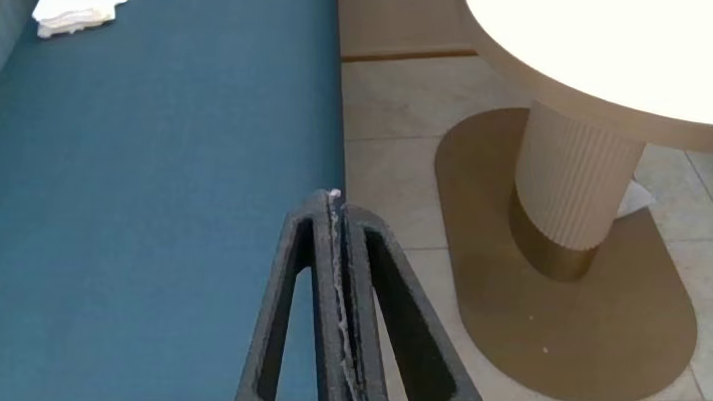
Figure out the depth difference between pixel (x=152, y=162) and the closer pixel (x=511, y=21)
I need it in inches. 13.3
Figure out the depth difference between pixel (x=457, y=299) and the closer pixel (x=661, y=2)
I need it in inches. 30.0
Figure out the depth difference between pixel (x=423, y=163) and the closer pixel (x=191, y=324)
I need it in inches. 34.3
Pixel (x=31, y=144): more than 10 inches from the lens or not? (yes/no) Yes.
